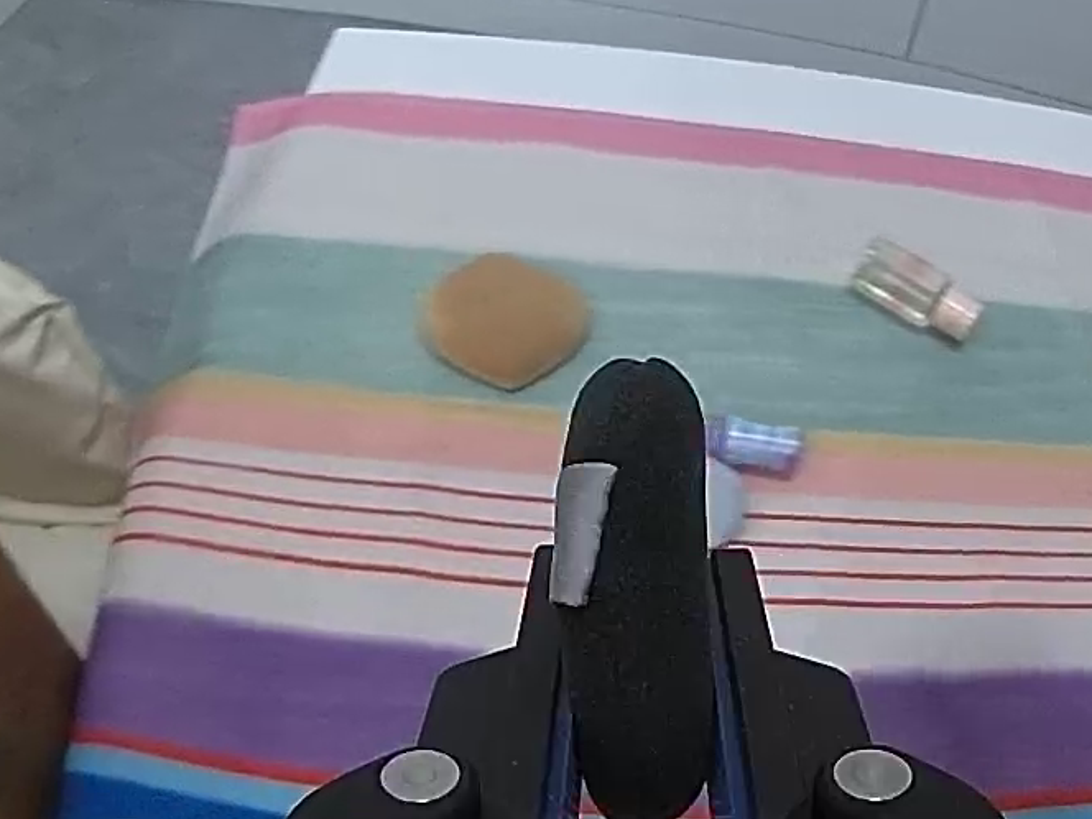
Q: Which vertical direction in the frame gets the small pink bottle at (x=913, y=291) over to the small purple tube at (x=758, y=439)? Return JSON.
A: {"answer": "down"}
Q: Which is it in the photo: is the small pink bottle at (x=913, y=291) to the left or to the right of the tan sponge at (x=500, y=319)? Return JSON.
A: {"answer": "right"}
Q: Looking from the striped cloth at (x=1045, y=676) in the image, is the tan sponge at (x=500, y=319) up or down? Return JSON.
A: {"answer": "up"}
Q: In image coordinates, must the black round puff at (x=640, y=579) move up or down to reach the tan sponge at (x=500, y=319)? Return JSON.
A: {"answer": "up"}
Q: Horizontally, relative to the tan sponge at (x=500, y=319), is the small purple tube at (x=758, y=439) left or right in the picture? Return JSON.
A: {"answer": "right"}
